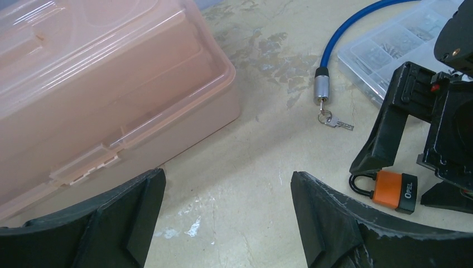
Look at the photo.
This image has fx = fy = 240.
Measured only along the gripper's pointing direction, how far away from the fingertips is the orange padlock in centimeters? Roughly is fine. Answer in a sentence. The axial distance from the jaws to the orange padlock is 6 cm.
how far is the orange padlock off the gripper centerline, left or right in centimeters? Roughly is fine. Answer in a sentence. The lateral offset of the orange padlock from the gripper fingertips is 19 cm to the right.
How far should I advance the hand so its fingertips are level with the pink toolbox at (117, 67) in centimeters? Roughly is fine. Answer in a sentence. In the pointing direction, the distance still to close between the jaws and the pink toolbox is 12 cm.
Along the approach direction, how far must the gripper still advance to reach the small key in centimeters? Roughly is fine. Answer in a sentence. Counting only the direction the gripper points, the small key is ahead of the jaw tips by 17 cm.
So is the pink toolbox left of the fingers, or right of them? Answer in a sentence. With respect to the fingers, the pink toolbox is located on the left.
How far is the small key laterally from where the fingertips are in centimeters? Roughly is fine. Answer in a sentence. Seen from the wrist camera, the small key is offset from the fingertips by 15 cm to the right.
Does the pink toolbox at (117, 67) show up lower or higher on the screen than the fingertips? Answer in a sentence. The pink toolbox at (117, 67) is higher in the image.
